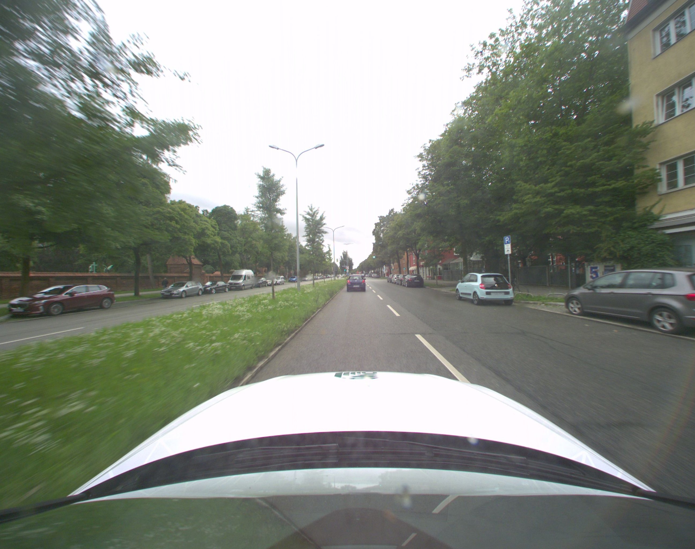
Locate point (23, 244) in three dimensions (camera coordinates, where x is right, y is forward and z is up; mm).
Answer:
(-4358, 3450, 367)

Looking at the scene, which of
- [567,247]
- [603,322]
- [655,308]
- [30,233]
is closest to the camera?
[30,233]

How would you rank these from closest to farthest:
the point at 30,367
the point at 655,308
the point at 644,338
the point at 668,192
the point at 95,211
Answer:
the point at 30,367
the point at 95,211
the point at 644,338
the point at 655,308
the point at 668,192

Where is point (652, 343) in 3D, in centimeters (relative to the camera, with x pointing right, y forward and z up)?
(627, 544, -146)

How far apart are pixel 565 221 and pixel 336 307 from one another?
48.3ft

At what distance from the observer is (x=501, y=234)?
1934 centimetres

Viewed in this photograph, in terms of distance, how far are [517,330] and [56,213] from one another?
9.48 metres

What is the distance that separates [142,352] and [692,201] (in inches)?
741

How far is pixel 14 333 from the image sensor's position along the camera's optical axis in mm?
8855

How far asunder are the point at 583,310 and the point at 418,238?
24406mm

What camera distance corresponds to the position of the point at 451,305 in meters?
12.2

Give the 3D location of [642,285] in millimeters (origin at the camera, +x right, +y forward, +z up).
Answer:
(7979, 7160, -333)

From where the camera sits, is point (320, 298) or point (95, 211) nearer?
point (95, 211)

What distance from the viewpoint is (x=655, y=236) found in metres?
11.6

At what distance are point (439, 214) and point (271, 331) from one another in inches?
620

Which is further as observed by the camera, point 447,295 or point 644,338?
point 447,295

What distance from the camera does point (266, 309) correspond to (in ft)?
29.5

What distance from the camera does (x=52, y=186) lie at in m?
3.31

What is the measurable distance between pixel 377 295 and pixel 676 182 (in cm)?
1543

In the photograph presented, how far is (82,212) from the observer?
3.64 meters

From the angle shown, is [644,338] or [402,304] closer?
[644,338]

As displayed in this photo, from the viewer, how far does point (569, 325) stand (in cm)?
738

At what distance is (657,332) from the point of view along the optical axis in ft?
21.0
